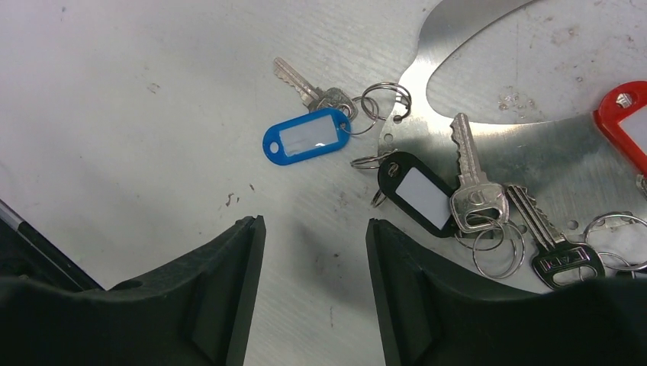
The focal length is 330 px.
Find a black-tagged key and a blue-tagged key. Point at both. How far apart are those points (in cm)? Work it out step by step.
Black-tagged key: at (416, 190), depth ≈ 14.6 cm
Blue-tagged key: at (308, 136), depth ≈ 17.2 cm
Gap in the image plane ≈ 5.6 cm
Depth gap = 17.2 - 14.6 = 2.6 cm
Distance = √(gap in the image plane² + depth gap²) = √(5.6² + 2.6²) = 6.2 cm
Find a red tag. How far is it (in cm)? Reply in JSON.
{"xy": [621, 114], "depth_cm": 13.1}
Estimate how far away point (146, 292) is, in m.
0.063
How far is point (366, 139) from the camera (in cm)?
16.6
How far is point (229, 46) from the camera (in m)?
0.182
